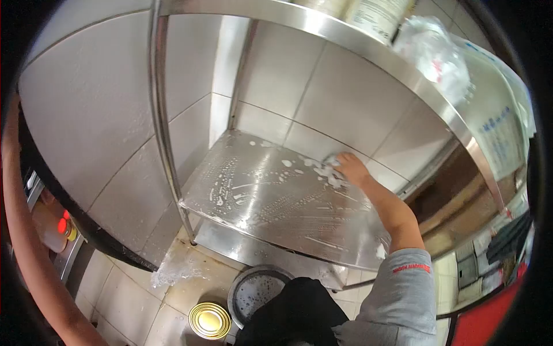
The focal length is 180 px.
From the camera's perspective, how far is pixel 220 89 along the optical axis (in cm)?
50.2

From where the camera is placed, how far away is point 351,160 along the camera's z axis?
0.534 metres

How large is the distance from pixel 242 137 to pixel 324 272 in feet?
2.218

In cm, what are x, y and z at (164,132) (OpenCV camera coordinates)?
(-15.9, -6.7, 22.8)

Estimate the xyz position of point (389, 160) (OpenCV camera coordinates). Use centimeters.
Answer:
(42.5, -5.9, 52.6)

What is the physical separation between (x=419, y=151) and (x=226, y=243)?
0.826 meters

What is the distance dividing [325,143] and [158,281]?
86.3 centimetres

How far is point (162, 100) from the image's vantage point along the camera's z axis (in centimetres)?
18.7

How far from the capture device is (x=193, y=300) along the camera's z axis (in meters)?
0.547

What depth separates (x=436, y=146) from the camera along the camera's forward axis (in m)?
0.401

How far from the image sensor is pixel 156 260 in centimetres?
53.9

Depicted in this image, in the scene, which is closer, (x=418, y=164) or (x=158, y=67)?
(x=158, y=67)

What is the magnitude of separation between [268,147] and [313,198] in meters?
0.231

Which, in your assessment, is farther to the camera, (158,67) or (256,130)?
(256,130)

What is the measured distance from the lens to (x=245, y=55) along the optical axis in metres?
0.394

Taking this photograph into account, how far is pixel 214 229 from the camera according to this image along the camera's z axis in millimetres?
698

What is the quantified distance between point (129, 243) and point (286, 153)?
58.9 centimetres

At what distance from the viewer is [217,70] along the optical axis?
0.471 metres

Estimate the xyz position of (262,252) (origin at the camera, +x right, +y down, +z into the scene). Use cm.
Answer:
(-3.3, 32.0, 70.2)

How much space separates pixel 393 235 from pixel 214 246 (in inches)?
25.29
